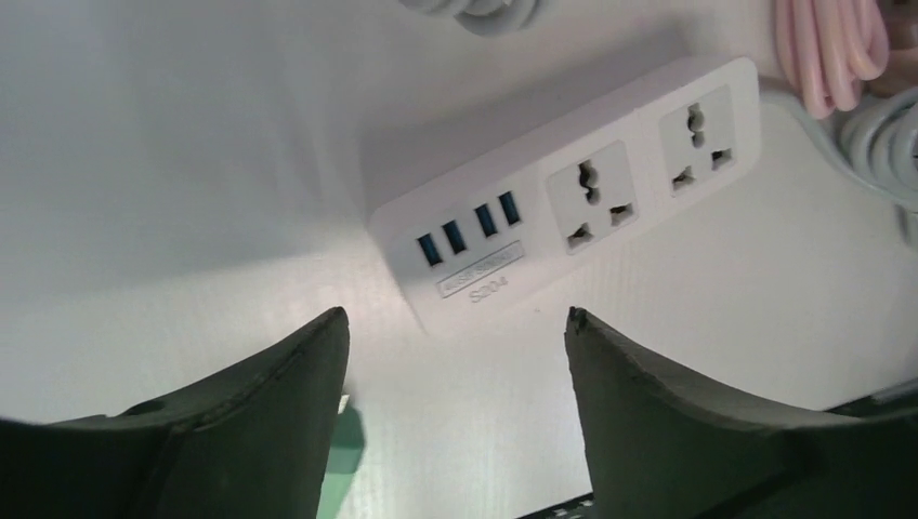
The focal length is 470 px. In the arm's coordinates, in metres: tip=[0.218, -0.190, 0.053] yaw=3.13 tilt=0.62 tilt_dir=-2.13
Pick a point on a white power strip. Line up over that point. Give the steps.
White power strip: at (534, 210)
Where the gripper would land: (438, 293)
Offset right in the image ≈ 0.035 m
Offset up in the image ≈ 0.028 m
Image right, in the arm's axes = (cos(yaw), sin(yaw)) = (cos(3.13), sin(3.13)) = (-1.000, 0.012)
Image up, in the arm's axes = (-sin(yaw), cos(yaw)) = (-0.012, -1.000)
Move = offset right × image right + offset up × image up = 0.035 × (-1.000, 0.012) + 0.028 × (-0.012, -1.000) = (-0.035, -0.028) m
Target = tip + move = (0.218, -0.190) + (-0.035, -0.028) = (0.183, -0.218) m
Length of the move = √((-0.035)² + (-0.028)²) = 0.045 m
Lined up before moving (within 0.02 m)? 0.045 ≥ 0.02, so no
